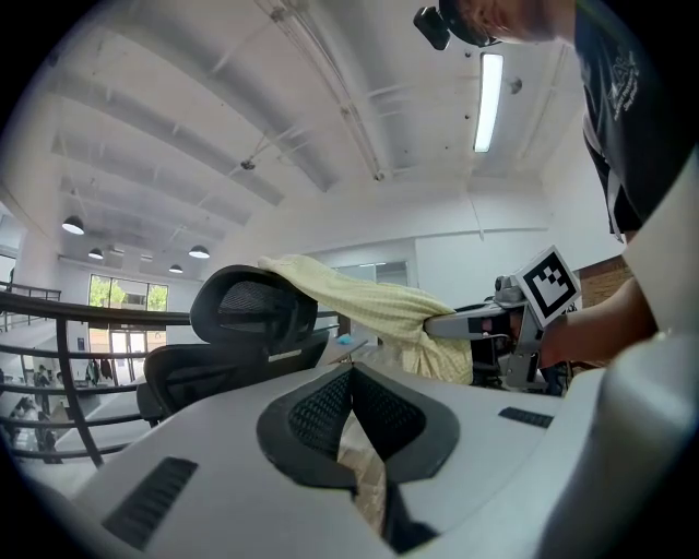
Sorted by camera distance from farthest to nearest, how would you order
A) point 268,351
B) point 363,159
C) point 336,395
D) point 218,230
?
1. point 218,230
2. point 363,159
3. point 268,351
4. point 336,395

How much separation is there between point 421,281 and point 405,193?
1528mm

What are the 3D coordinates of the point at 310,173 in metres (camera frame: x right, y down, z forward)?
(-0.726, -1.992, 2.717)

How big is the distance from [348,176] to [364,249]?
1487 mm

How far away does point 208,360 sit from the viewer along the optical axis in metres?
0.221

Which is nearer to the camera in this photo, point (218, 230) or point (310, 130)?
point (310, 130)

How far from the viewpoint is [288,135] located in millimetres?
1981

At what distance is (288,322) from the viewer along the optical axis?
0.311 meters

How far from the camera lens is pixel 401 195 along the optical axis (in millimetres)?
2616

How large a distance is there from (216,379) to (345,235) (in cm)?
293.1

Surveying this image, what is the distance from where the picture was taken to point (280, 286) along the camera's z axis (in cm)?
28.4

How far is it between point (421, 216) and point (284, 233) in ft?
9.576

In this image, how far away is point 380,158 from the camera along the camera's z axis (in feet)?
7.662

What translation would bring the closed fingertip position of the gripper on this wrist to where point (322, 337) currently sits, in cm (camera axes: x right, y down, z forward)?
(-9.8, 14.2, 42.1)

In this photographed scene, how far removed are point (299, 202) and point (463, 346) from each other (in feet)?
13.278

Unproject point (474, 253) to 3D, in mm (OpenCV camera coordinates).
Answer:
(1880, -393, 2130)

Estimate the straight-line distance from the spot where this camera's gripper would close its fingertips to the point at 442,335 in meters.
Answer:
0.129

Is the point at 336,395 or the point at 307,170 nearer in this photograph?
the point at 336,395

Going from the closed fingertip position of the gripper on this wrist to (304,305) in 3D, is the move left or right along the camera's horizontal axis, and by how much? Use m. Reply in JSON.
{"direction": "left", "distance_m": 0.099}

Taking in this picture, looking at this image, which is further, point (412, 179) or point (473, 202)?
point (412, 179)

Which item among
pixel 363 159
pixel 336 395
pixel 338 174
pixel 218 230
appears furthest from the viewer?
pixel 218 230

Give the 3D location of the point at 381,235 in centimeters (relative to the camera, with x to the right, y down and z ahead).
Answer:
(53.8, -75.3, 270.1)

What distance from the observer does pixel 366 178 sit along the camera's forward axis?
293.2 cm

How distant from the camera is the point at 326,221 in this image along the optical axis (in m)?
3.187

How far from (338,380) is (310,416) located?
0.028 m

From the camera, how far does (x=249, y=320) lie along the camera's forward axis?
30.0 cm

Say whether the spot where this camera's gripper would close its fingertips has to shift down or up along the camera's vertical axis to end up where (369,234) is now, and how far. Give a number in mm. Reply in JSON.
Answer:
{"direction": "up", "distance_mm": 846}
